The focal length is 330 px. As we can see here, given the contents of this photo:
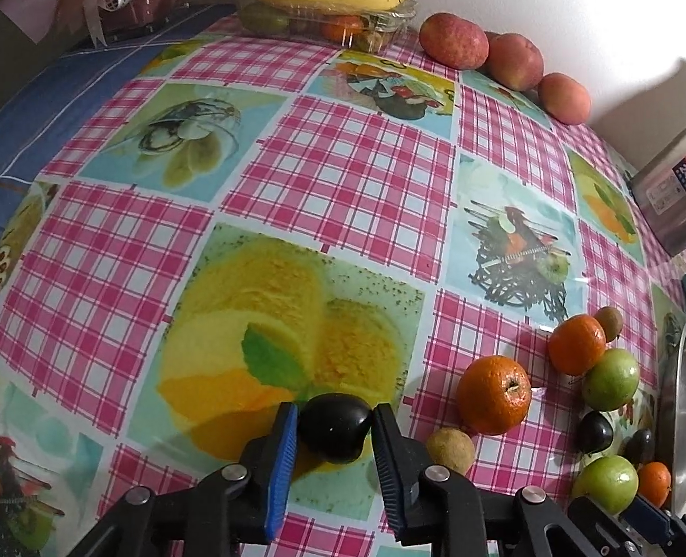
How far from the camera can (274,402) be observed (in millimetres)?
128

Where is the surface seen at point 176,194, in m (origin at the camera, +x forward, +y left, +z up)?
(0.164, 0.094, 0.051)

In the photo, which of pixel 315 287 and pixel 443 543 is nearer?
pixel 443 543

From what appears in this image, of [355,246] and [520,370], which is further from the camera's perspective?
[355,246]

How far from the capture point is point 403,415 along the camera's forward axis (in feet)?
0.44

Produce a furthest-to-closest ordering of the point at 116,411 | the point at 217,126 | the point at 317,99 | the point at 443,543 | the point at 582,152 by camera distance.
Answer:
the point at 582,152 > the point at 317,99 > the point at 217,126 > the point at 116,411 > the point at 443,543

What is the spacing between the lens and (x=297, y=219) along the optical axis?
0.17 metres

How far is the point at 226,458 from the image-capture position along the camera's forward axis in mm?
113

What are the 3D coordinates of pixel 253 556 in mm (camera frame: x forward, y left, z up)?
(93, 37, -114)

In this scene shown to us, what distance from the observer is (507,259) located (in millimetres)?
185

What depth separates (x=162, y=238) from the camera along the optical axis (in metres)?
0.15

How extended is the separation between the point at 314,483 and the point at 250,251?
0.11 meters

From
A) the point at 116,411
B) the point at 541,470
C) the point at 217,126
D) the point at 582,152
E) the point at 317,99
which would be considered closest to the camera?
the point at 116,411

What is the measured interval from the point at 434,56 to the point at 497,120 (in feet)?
0.39

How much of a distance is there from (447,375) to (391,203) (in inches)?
3.96

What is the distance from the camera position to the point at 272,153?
7.41 inches

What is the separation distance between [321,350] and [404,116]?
0.620 ft

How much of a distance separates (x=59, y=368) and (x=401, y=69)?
0.35 meters

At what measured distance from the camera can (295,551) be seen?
0.10 meters

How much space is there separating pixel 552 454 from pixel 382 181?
191mm

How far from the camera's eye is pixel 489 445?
0.441 ft

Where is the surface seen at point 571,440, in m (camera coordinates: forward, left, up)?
(0.142, -0.141, -0.091)

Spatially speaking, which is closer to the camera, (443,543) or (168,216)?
(443,543)
